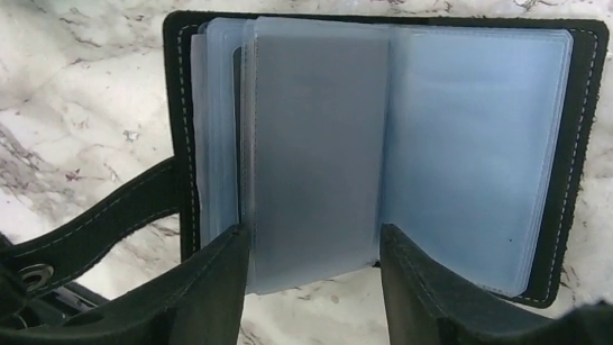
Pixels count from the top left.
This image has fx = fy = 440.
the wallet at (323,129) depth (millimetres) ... 148
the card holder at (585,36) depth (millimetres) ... 139
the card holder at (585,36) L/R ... right
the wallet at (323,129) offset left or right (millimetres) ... 3 right
